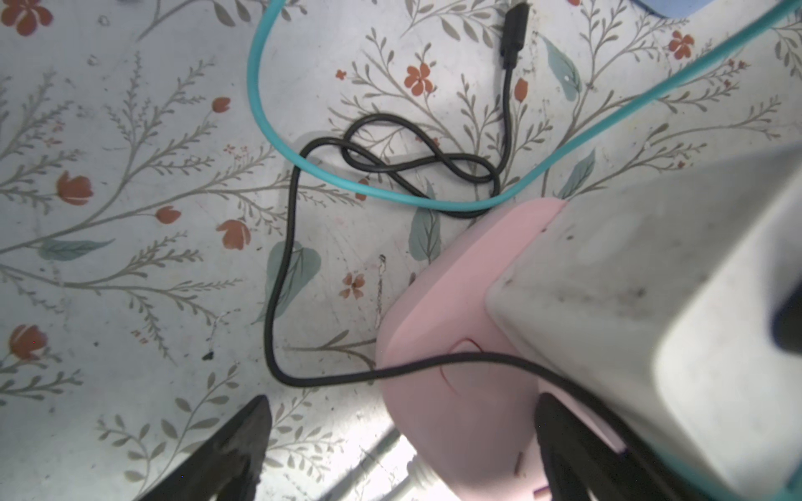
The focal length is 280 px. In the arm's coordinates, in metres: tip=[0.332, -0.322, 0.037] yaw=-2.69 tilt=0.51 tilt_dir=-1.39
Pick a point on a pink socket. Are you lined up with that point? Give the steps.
Pink socket: at (455, 368)
Going straight down, the gripper lands at: (399, 412)
Gap right in the image ≈ 0.018 m
Gap up in the image ≈ 0.014 m
Image right, in the arm's axes = (cos(yaw), sin(yaw)) = (cos(-2.69), sin(-2.69)) = (-0.900, -0.436)
Image up, in the arm's axes = (-sin(yaw), cos(yaw)) = (0.436, -0.900)
Move = gap right × image right + gap up × image up = 0.018 × (-0.900, -0.436) + 0.014 × (0.436, -0.900) = (-0.010, -0.020) m
New position = tip + move = (0.332, -0.322) + (-0.010, -0.020) = (0.322, -0.342) m
Distance to move = √((-0.010)² + (-0.020)²) = 0.022 m
Lined up (within 0.02 m)? 0.022 ≥ 0.02, so no
